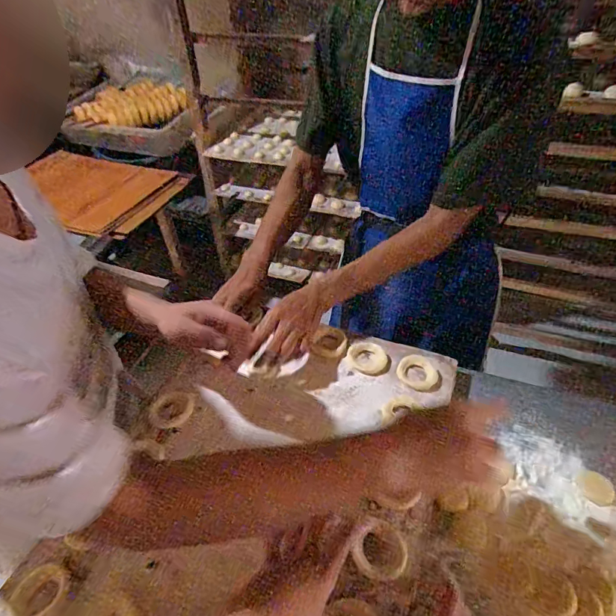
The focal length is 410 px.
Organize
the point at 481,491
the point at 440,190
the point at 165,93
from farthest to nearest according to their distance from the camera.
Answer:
the point at 165,93 > the point at 440,190 > the point at 481,491

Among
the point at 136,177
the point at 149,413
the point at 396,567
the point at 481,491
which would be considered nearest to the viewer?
the point at 396,567

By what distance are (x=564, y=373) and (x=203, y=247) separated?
4.895 ft

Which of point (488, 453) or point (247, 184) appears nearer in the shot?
point (488, 453)

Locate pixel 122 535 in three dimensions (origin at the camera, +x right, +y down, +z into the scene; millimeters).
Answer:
(-218, 267, 487)

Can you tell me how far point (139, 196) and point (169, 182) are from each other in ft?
0.48

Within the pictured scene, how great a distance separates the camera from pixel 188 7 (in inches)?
55.19

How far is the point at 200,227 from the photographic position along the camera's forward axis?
1.87 meters

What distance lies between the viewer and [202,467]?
52.1 centimetres

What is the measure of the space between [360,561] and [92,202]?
136.2 cm

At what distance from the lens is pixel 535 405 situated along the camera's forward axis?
657 mm

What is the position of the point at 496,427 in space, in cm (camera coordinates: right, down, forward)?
(28.5, 18.1, 62.6)

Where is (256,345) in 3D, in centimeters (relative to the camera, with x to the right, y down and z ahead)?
(-7.9, 5.6, 63.0)

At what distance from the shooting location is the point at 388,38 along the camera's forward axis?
68.4cm

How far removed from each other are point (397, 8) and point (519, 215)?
1.402 feet

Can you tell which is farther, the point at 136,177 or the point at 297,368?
the point at 136,177

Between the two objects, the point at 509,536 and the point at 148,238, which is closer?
the point at 509,536

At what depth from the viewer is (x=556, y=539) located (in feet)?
1.64

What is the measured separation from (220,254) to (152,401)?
4.448 feet

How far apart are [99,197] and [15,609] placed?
1244 millimetres

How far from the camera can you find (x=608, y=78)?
710mm

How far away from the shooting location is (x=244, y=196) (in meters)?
1.78

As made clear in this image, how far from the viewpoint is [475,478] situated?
566 millimetres
